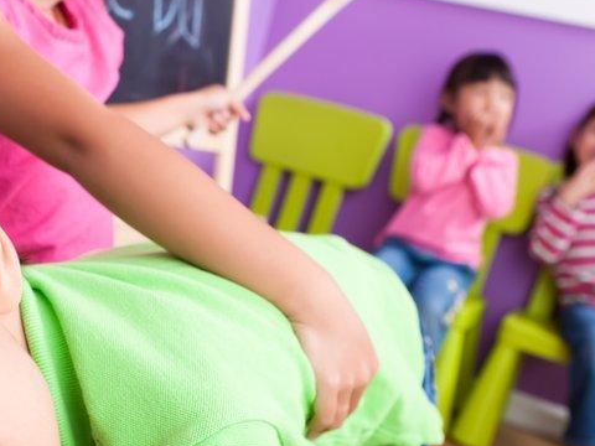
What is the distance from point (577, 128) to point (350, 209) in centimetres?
58

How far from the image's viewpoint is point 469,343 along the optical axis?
86.3 inches

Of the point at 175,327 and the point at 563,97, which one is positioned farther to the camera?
the point at 563,97

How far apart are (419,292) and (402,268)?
11 centimetres

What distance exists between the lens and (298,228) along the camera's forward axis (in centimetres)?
237

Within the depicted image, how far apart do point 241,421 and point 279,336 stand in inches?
5.3

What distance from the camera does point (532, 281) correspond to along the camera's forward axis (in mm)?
2228

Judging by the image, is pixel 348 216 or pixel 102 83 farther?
pixel 348 216

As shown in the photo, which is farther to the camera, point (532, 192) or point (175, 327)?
point (532, 192)

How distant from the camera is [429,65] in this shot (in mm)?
2280

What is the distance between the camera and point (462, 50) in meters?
2.25

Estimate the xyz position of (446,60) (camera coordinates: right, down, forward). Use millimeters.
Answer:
(368, -407, 2266)

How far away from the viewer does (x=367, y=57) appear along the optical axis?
233cm

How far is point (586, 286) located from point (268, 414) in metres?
1.69

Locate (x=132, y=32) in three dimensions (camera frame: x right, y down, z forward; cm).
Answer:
(-24, -28, 126)

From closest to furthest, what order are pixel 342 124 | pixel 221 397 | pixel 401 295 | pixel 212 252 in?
pixel 221 397 → pixel 212 252 → pixel 401 295 → pixel 342 124

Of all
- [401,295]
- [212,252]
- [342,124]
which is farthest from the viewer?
[342,124]

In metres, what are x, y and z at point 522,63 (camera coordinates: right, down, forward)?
(0.54, -0.39, 2.22)

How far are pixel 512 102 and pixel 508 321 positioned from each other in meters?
0.51

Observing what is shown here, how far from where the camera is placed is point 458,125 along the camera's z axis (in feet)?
7.07

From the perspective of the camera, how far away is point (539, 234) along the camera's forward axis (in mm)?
2138

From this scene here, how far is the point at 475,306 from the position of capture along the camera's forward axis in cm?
208

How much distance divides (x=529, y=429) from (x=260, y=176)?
0.92 m
